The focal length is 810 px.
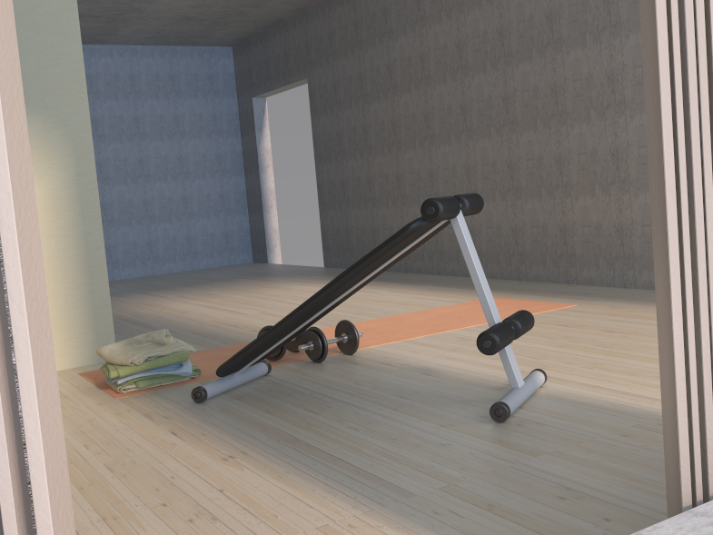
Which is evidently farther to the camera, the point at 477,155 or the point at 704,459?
the point at 477,155

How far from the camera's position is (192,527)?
78.4 inches

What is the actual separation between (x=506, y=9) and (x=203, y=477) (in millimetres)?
4708

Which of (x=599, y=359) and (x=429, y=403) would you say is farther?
(x=599, y=359)

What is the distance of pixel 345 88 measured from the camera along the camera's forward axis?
8030 mm

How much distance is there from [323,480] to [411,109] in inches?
209

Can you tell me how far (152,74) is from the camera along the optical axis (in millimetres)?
9670

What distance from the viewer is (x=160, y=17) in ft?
27.2

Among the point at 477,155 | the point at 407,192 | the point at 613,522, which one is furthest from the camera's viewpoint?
the point at 407,192

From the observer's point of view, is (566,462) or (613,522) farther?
(566,462)

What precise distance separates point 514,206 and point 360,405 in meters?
3.54

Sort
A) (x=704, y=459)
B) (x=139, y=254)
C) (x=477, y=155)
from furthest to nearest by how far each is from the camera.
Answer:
(x=139, y=254) > (x=477, y=155) > (x=704, y=459)

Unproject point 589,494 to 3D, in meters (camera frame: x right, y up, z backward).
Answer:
(0.57, -0.56, -2.00)

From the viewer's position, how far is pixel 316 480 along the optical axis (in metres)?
2.25

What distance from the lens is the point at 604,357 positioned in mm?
3456

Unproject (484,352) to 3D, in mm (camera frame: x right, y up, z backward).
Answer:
(422, -281, -2669)

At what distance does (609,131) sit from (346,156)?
3347mm

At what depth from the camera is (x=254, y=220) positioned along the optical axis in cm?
1026

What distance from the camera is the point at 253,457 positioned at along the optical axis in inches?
98.3

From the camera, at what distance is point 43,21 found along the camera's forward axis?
407 cm

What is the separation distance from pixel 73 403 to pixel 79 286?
97cm

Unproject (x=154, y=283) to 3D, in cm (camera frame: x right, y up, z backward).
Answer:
(-217, -18, -861)

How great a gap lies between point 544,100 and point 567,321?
2.06 metres
